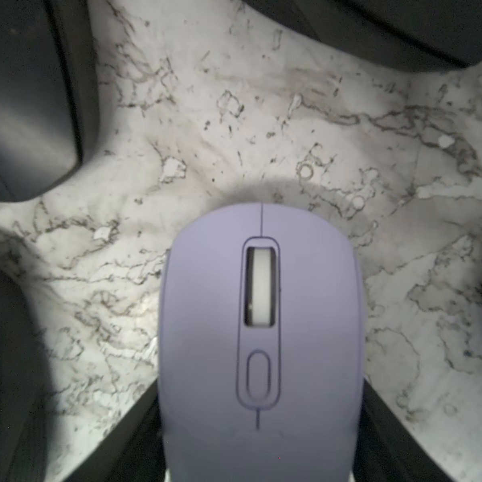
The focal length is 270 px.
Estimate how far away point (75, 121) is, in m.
0.079
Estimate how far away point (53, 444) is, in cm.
10.5
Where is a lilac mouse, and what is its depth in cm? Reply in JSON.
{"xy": [261, 325], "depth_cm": 6.9}
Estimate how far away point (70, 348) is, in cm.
10.1
